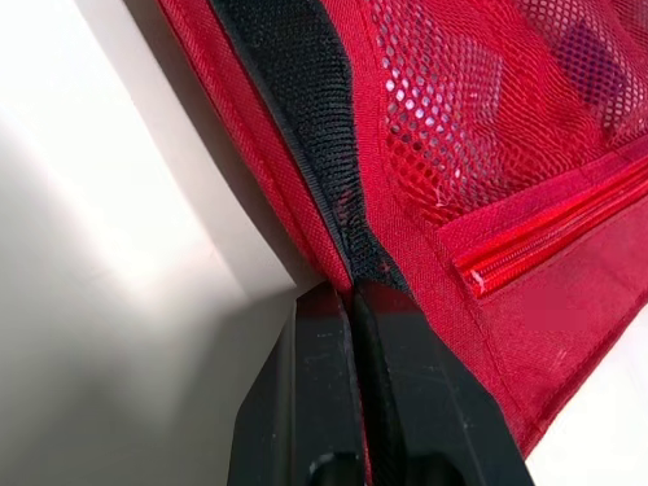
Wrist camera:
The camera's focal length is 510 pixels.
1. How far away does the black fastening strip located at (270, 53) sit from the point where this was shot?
9.2 cm
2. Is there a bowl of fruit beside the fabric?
No, there isn't.
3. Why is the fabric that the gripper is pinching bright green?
It isn't green; the fabric is mainly red, with a black strip near the edge.
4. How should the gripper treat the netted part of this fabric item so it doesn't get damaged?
Hold it by the sturdier solid edge and avoid snagging or pulling hard on the mesh.
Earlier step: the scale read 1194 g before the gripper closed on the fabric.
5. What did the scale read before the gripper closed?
1194 g
